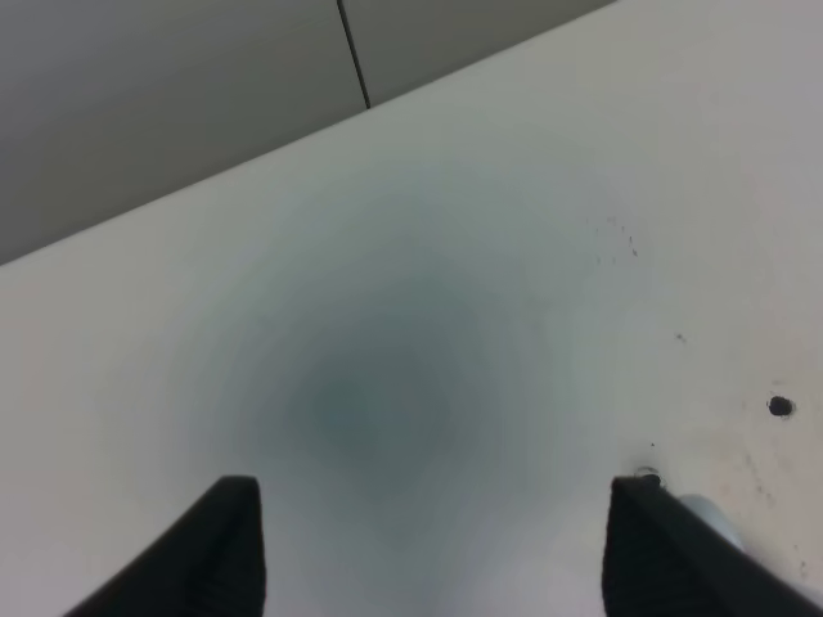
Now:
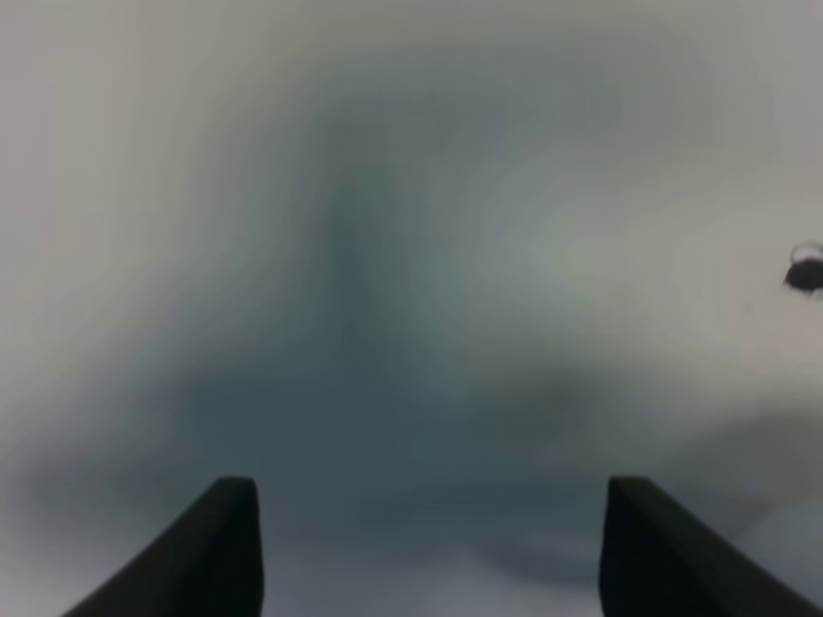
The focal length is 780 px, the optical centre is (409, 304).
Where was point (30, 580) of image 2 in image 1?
out of view
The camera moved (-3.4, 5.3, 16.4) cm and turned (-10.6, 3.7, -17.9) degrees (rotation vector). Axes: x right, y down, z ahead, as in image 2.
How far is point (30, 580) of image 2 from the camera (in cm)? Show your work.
Same point in image 1: out of view, so can't triangulate
Depth ≈ 17.7 cm
